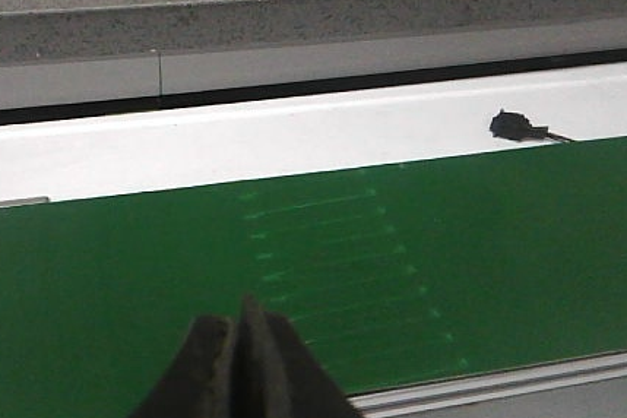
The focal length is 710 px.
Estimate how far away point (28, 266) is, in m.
0.370
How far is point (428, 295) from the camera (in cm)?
36.3
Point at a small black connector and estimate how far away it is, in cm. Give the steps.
Location: (509, 126)
Opposite edges: (492, 122), (564, 136)
Apparent size = √((564 - 492)² + (136 - 122)²) = 73 px
Real size ≈ 5.7 cm
Distance from the camera = focal length × real size / apparent size = 710 × 5.7 / 73 = 55.4 cm
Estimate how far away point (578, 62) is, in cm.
65.2
